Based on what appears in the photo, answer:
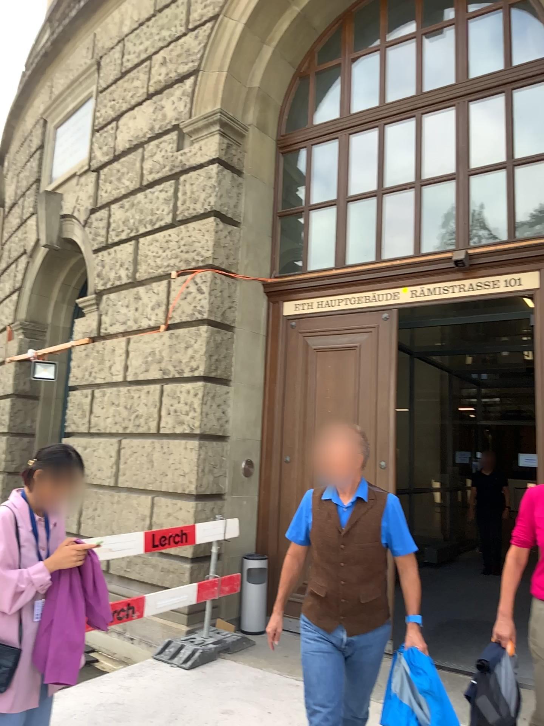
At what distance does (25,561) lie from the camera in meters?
2.23

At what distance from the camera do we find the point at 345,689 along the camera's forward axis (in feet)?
8.50

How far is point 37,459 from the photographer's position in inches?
91.7

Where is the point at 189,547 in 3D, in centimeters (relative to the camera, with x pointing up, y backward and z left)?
(-139, -450, 62)

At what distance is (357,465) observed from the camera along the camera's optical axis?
2.72 metres

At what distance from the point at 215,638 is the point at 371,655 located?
8.14 feet

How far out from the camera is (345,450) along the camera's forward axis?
8.83ft

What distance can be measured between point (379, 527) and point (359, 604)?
13.4 inches

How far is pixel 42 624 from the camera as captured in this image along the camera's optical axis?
85.7 inches

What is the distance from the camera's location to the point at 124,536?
4168mm

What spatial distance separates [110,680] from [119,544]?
3.01 ft

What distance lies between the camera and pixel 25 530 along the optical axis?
2.26 meters

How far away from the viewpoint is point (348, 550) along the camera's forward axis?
2.64m

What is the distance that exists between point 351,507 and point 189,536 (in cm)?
216

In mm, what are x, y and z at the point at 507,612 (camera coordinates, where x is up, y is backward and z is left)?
(-1152, -2764, -1072)

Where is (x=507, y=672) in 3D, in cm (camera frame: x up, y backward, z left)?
(-138, -269, -104)
